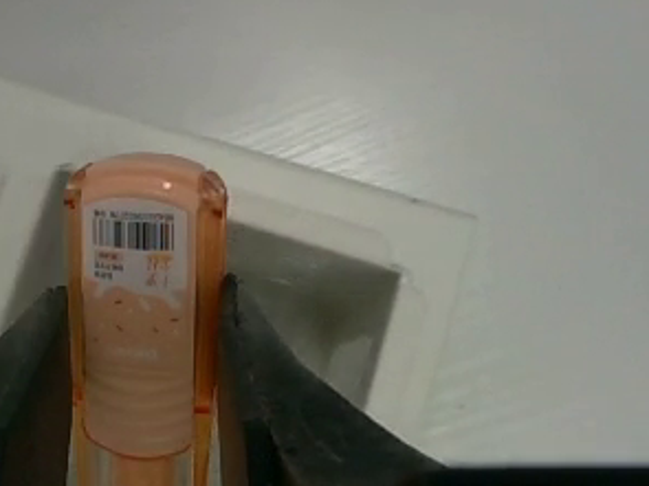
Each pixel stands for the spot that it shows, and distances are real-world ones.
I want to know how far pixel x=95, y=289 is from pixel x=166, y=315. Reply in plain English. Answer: Approximately 1.2 centimetres.
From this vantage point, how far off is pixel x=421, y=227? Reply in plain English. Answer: Its depth is about 18.1 centimetres.
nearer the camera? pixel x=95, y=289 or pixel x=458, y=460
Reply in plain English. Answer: Pixel x=95, y=289 is closer.
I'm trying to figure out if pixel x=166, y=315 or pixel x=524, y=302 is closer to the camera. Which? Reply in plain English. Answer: Pixel x=166, y=315 is nearer.
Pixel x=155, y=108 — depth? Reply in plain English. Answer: The camera is 31.4 centimetres from pixel x=155, y=108.
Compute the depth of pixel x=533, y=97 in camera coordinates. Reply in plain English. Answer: Pixel x=533, y=97 sits about 33.0 centimetres away.
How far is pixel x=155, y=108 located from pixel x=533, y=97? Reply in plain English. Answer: They're about 13.8 centimetres apart.
